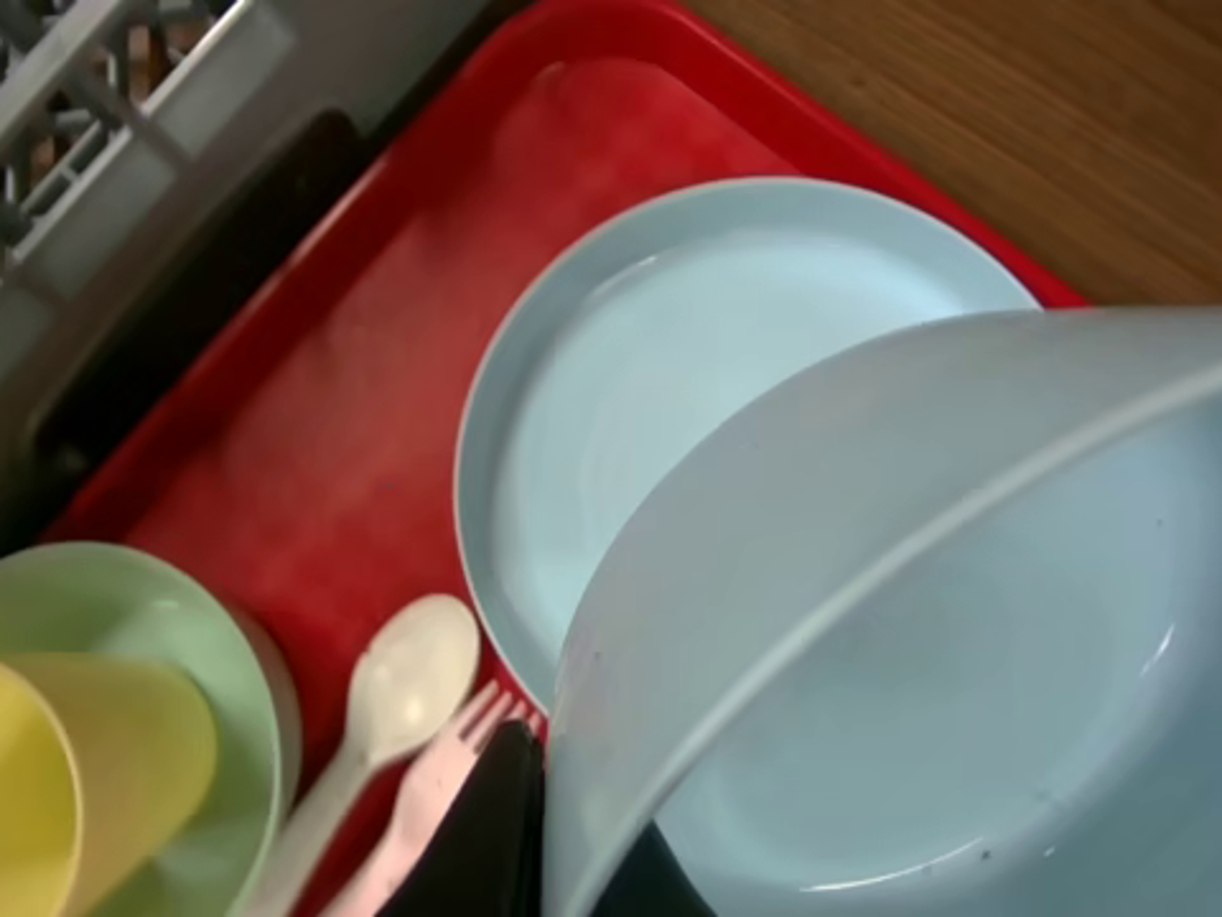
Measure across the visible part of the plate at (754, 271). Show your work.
Actual span ~ 16.7 cm
Edges: (464, 554), (896, 201)
Span in pixels = sqrt((896 - 464)**2 + (554 - 201)**2) = 558 px
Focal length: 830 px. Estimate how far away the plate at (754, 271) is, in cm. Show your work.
Distance from the camera = focal length * actual span / span in pixels = 830 * 16.7 / 558 = 24.8 cm
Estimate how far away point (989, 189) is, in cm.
26.6
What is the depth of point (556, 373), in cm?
26.3
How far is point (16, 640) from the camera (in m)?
0.239
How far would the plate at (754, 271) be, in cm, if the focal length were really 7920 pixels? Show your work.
Distance from the camera = focal length * actual span / span in pixels = 7920 * 16.7 / 558 = 237.0 cm
